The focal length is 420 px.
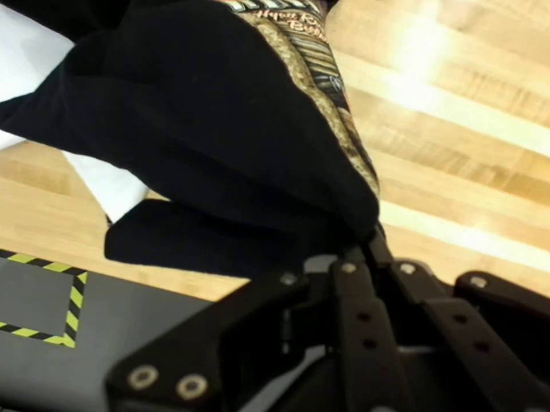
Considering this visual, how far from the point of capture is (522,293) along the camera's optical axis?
0.114 m

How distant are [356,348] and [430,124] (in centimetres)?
39.2

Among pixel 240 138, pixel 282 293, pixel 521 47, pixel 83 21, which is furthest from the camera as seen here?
pixel 521 47

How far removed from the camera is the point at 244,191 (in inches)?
7.10

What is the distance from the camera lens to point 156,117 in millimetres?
180

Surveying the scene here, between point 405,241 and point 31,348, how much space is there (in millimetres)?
2003

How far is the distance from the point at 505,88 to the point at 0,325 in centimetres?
214.4

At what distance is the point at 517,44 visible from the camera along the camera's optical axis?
0.394 m

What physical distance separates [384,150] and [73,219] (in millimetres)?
354

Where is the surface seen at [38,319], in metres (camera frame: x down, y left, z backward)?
(0.498, 1.033, -1.852)

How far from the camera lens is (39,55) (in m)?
0.373

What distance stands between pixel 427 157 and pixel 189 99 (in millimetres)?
339

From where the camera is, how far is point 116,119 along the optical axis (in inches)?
7.20

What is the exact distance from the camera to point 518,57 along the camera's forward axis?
0.400 m

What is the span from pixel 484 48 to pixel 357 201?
0.333 m

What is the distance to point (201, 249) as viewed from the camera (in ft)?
0.646

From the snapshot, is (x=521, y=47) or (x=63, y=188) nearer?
(x=521, y=47)

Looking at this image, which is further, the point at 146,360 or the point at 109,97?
the point at 109,97

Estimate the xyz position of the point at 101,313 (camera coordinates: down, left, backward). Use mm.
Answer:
(474, 760, -1853)

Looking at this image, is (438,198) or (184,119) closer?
(184,119)

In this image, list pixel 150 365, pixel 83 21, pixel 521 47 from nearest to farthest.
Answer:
pixel 150 365, pixel 83 21, pixel 521 47

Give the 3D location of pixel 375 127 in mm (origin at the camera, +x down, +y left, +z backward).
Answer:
(-81, -104, -434)

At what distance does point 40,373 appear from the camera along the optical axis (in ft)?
6.593
